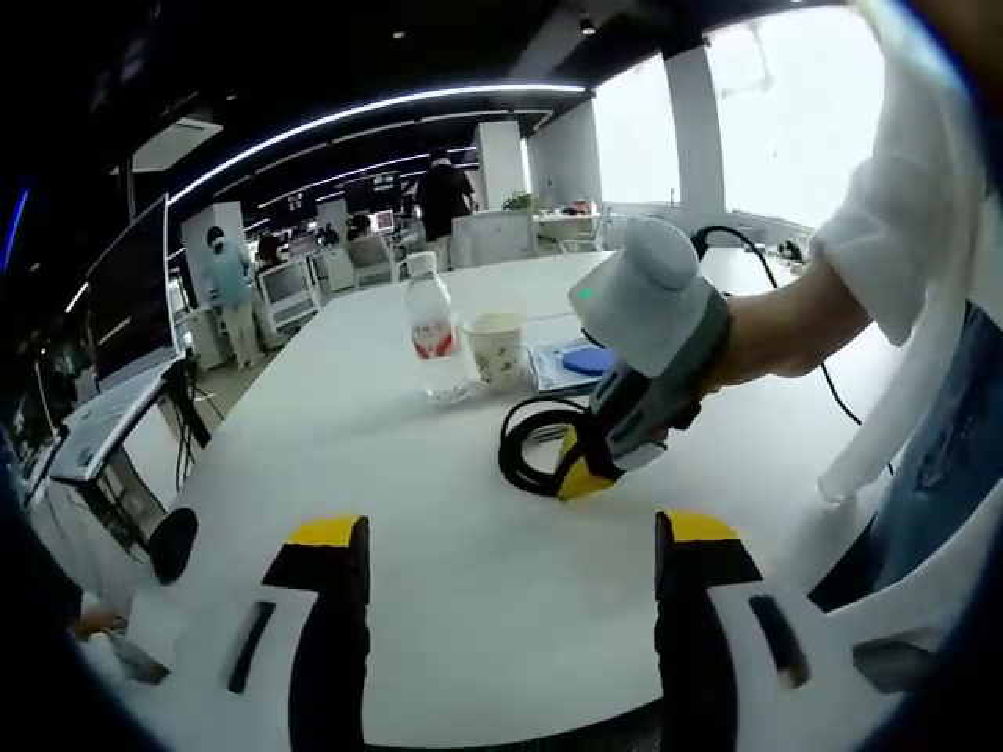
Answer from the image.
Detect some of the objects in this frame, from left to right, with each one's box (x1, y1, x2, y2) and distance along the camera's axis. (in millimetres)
1. office chair: [257, 257, 321, 332], 2338 mm
2. office chair: [346, 235, 400, 290], 2626 mm
3. black computer monitor: [368, 210, 395, 233], 3174 mm
4. clear plastic bottle: [406, 251, 469, 404], 348 mm
5. office chair: [451, 210, 538, 268], 1706 mm
6. paper cup: [464, 312, 525, 392], 364 mm
7. green potted plant: [503, 193, 534, 212], 3648 mm
8. blue oval object: [561, 346, 614, 376], 424 mm

